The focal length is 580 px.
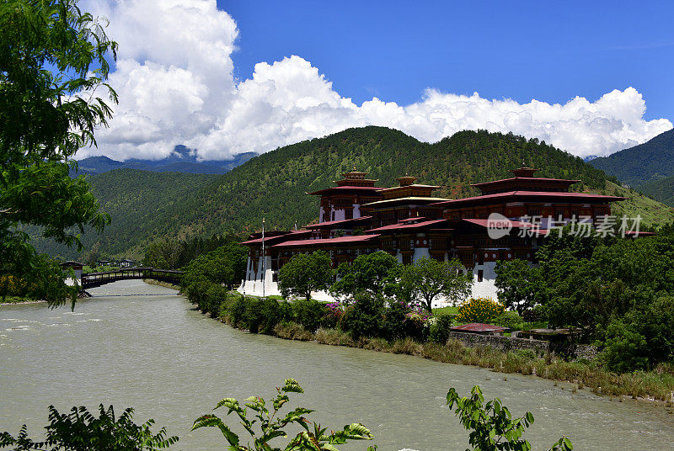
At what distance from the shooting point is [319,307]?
177ft

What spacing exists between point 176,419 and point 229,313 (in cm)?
3847

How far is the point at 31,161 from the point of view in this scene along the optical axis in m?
9.52

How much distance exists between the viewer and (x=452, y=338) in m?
43.6

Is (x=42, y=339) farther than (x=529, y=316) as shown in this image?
Yes

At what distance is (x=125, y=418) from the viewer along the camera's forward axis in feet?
33.4

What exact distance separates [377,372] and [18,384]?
72.3ft

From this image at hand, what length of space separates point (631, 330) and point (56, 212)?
32913mm

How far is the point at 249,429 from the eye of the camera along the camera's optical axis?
6500 mm

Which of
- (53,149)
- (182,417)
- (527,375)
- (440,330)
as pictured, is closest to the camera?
(53,149)

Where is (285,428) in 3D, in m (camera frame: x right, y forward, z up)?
(-2.36, 26.47, -9.26)

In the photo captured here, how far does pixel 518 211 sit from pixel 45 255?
63.8m

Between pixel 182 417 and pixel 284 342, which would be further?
pixel 284 342

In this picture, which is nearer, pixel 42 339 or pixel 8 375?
pixel 8 375

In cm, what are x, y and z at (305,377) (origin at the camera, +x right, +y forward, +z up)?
(-200, 3681, -962)

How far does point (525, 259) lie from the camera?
5653cm

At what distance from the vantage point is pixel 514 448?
283 inches

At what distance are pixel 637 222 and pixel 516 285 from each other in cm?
3362

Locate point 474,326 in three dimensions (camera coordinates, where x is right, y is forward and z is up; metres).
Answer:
(10.19, 43.06, -7.51)

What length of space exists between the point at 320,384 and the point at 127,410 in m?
25.4

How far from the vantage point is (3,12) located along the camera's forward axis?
7.65 meters

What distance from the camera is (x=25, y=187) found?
349 inches

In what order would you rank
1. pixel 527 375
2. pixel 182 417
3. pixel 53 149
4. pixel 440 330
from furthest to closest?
pixel 440 330 > pixel 527 375 > pixel 182 417 > pixel 53 149
